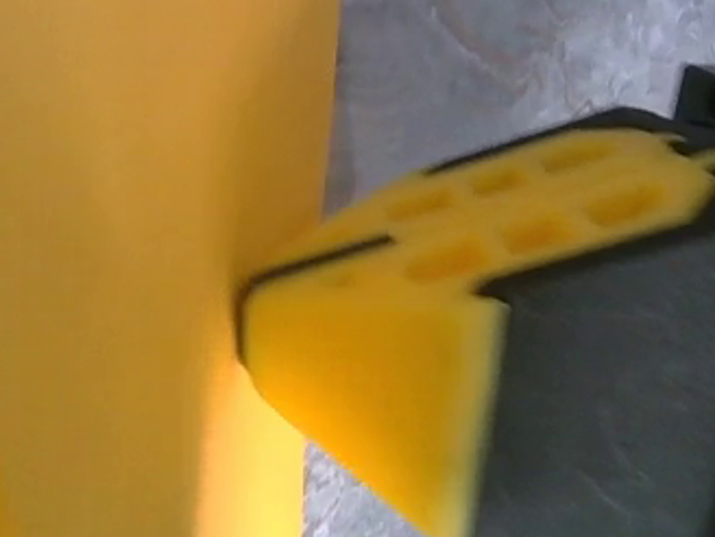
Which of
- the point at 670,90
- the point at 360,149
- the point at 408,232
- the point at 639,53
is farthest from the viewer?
the point at 670,90

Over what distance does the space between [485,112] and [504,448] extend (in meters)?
0.10

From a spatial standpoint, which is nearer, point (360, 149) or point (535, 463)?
point (535, 463)

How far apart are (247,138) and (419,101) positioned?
5.3 cm

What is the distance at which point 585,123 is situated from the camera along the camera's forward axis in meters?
0.13

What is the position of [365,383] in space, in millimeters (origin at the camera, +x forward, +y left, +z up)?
(105, -1, -14)

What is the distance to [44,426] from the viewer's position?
0.316 feet

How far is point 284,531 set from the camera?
0.15m

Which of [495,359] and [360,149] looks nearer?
[495,359]

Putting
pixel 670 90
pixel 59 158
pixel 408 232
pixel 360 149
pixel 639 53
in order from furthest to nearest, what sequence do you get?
pixel 670 90 → pixel 639 53 → pixel 360 149 → pixel 408 232 → pixel 59 158

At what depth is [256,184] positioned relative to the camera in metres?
0.12

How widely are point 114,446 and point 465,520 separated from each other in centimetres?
4.4

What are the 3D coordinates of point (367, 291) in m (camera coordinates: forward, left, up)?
(0.105, -0.001, -0.003)

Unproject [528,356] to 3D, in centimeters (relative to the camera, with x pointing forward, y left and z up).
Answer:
(9.6, -1.9, -1.0)

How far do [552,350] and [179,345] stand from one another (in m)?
0.05

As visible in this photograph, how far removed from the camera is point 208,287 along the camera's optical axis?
0.11m

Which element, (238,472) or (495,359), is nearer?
(495,359)

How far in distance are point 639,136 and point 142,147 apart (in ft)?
0.23

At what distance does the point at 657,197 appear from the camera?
105 millimetres

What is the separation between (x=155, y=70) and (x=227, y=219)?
0.02 metres

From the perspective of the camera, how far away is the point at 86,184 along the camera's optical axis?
9.4 centimetres

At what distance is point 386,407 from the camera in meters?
0.10

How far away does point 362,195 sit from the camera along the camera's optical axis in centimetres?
15.2
